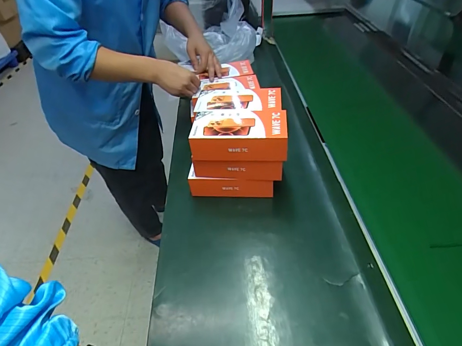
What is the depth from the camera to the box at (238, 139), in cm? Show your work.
Edges: (188, 135), (287, 135)
Actual size across the line of sight: about 19.4 cm
Apparent size = 287 - 188 = 99 px
Focal length: about 300 px
Distance from the camera = focal length * actual size / apparent size = 300 * 19.4 / 99 = 58.8 cm
